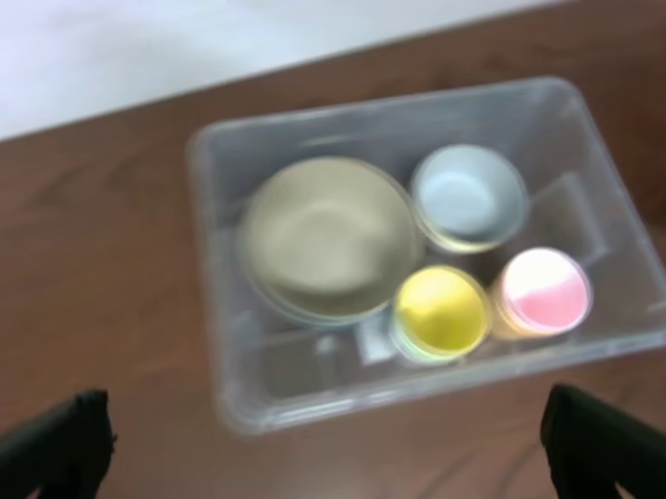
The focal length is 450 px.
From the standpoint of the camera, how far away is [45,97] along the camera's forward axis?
0.521m

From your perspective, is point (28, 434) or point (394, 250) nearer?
point (28, 434)

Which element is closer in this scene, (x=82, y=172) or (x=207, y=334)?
(x=207, y=334)

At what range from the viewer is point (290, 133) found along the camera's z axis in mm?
442

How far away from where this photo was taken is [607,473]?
3.01 inches

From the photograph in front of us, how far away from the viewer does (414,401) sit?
0.476 metres

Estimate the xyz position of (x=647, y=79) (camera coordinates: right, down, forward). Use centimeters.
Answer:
(45.1, -24.4, 65.6)

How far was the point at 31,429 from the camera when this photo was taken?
72 mm

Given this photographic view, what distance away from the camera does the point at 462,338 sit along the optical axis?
1.257 ft

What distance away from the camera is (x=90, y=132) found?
0.570 m

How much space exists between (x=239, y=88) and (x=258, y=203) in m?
0.254

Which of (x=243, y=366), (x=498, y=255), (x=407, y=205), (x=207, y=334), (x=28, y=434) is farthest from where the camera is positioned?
(x=498, y=255)

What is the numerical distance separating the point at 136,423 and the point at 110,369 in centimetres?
6.4

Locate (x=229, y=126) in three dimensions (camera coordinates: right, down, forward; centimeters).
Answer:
(-9.7, -11.5, 42.0)

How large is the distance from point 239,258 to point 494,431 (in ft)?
1.039

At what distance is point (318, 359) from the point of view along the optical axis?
483mm

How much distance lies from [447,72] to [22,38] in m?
0.515

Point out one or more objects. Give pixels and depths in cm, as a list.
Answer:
- large beige bowl (329,239): 49.8 cm
